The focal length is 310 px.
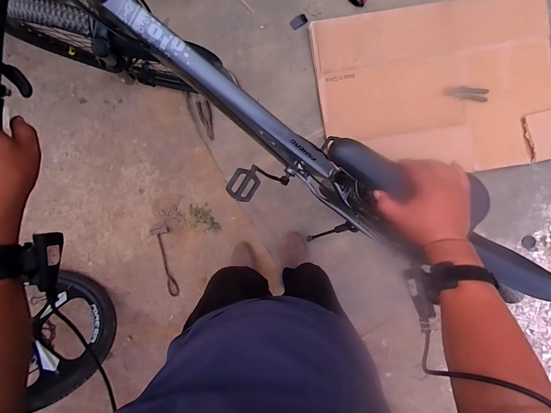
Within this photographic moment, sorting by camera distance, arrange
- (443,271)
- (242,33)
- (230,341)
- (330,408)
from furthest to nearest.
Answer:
(242,33), (443,271), (230,341), (330,408)

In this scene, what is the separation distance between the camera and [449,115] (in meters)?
1.247

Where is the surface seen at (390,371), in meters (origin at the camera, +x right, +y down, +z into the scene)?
(0.492, 0.707, 1.316)

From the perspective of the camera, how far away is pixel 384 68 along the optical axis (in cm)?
120.0

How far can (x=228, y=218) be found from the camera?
4.283ft

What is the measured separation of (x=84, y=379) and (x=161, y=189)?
721 millimetres

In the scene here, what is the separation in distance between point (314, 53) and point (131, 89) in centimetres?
75.8

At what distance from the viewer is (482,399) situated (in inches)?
11.84

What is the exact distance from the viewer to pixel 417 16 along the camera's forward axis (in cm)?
122.6

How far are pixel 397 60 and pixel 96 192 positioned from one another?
1.332 m

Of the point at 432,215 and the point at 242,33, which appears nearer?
the point at 432,215

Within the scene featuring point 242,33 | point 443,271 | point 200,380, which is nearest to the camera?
point 200,380

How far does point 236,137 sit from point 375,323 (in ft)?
3.228

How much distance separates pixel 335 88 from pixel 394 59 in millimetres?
247

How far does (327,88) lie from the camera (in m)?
1.244

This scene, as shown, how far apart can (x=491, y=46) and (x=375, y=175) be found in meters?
1.188

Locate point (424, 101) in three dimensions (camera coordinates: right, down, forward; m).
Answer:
(0.598, -0.420, 1.234)

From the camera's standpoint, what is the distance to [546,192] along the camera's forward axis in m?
1.293

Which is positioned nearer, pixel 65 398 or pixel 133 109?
pixel 65 398

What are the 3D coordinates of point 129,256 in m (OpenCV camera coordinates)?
(-0.621, 0.215, 1.308)

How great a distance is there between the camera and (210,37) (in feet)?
4.050

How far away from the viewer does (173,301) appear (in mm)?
1319

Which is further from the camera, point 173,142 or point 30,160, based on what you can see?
point 173,142
